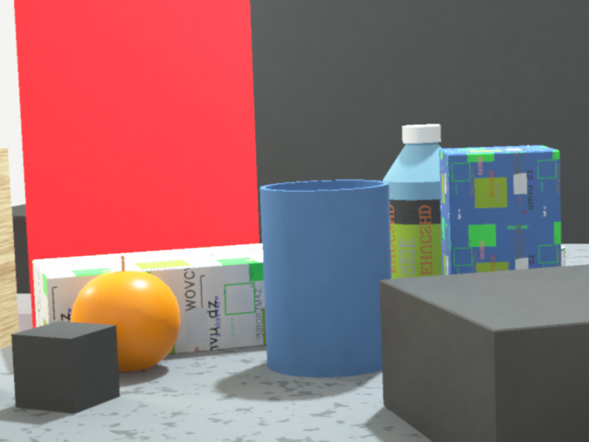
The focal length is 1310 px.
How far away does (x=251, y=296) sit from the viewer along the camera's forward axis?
0.884 meters

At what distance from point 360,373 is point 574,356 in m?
0.244

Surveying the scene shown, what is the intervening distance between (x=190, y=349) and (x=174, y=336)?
0.061 metres

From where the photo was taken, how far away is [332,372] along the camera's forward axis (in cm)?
78.7

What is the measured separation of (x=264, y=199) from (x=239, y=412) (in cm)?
14.8

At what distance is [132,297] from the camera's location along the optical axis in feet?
2.614

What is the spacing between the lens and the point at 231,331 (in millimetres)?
882

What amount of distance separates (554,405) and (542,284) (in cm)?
11.8

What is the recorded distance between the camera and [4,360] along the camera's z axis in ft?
2.865

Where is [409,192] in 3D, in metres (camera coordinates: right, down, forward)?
(0.090, -0.022, 1.019)

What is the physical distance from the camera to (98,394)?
739 millimetres

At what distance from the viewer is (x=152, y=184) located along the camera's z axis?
7.966 feet

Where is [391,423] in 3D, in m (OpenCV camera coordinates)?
(0.050, 0.105, 0.677)

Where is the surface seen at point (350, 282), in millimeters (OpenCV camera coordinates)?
(33, 37, 783)

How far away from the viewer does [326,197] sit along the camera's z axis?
0.776 meters

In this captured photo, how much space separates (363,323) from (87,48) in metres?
1.746

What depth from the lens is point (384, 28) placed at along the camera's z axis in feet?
4.591
